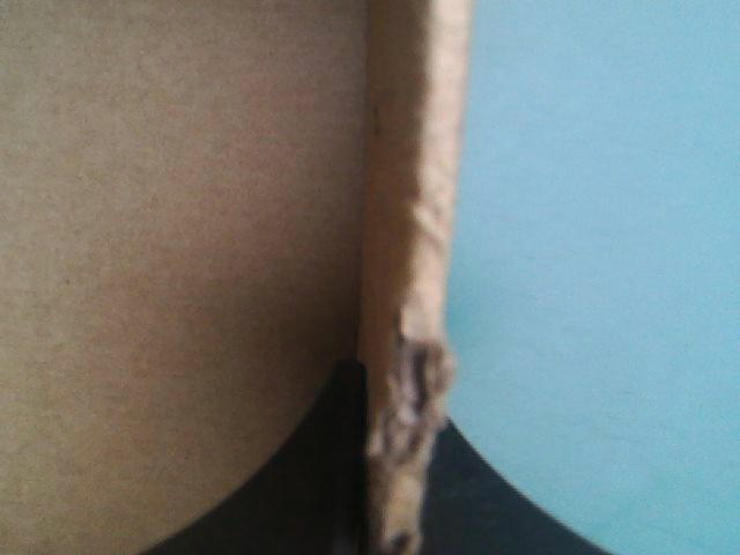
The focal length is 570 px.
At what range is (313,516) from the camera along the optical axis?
0.218 feet

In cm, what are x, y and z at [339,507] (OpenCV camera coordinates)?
(-0.4, 3.1, 7.0)

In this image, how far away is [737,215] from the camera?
164mm

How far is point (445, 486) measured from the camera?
7.5 cm

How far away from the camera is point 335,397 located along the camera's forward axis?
0.100 m

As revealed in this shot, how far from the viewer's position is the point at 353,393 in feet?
0.331

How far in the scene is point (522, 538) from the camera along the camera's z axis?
62 mm

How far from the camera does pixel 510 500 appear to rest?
7.2 cm

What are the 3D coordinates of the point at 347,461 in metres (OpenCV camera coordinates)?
(-0.003, 0.030, 0.081)

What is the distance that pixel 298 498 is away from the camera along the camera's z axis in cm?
7.1

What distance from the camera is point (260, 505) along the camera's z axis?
0.069 m
